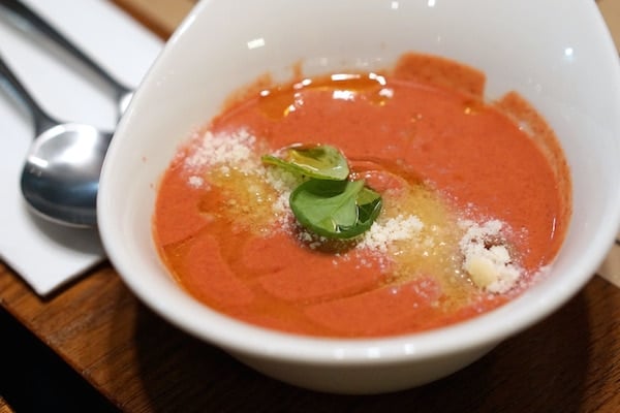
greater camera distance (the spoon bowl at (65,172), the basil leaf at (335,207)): the spoon bowl
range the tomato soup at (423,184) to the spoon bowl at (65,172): 14.9 cm
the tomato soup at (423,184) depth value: 44.9 cm
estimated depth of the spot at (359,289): 41.0 cm
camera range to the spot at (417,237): 42.8 cm
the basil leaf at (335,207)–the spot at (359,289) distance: 3.1 cm
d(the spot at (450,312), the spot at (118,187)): 11.9 cm
